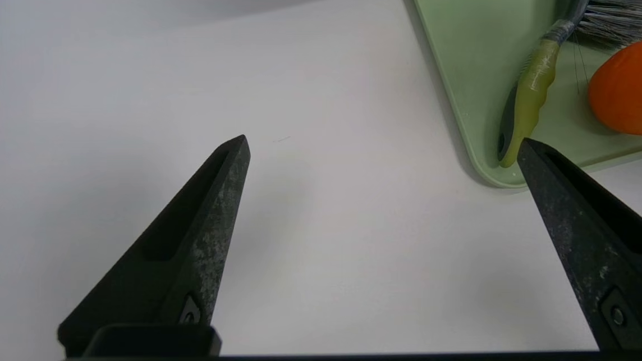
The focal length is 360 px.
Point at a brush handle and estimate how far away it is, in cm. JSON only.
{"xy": [536, 79], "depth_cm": 29.9}
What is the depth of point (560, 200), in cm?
9.9
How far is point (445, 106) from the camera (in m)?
0.324
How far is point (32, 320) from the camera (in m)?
0.268
